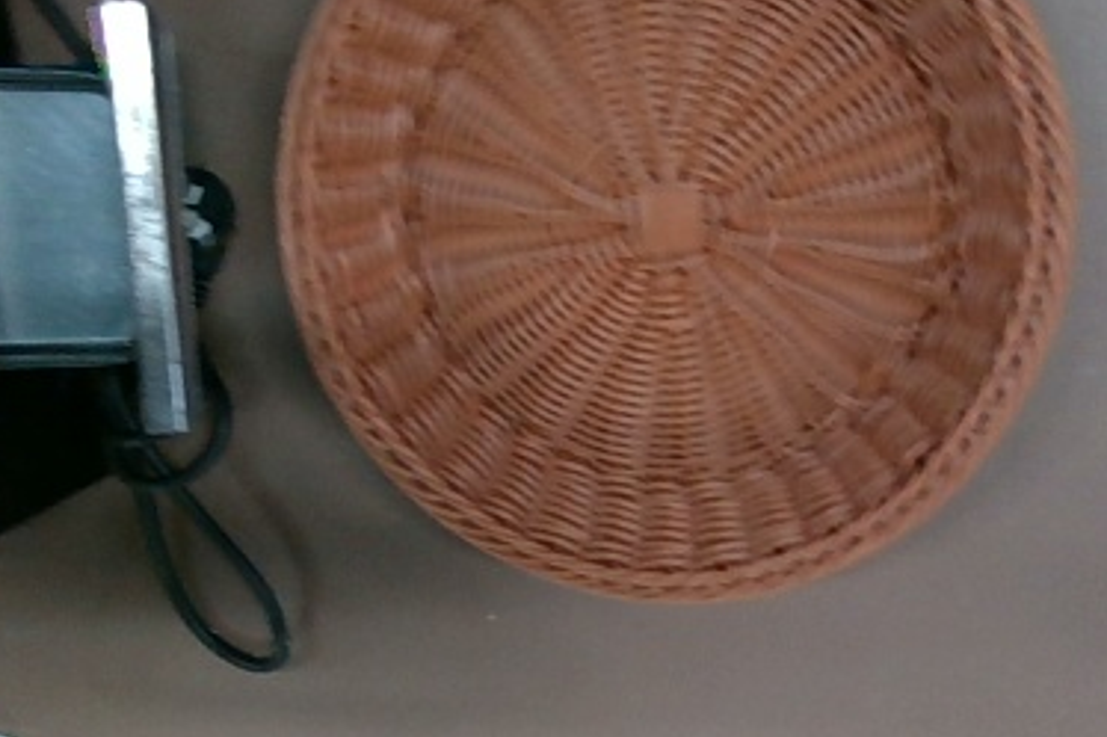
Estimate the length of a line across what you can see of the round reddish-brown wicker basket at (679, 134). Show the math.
Real size ≈ 28.9 cm
Edges: (283, 210), (1070, 177)
Size in pixels = √((1070 − 283)² + (210 − 177)²) = 788 px
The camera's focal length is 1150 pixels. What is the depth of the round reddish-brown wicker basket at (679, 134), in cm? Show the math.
Depth = focal length × real size / size in pixels = 1150 × 28.9 / 788 = 42.2 cm
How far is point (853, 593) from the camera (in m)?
0.522
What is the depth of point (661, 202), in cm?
46.1
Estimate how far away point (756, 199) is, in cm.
45.8
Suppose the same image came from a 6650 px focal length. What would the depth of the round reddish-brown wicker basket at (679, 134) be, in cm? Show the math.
Depth = focal length × real size / size in pixels = 6650 × 28.9 / 788 = 243.9 cm
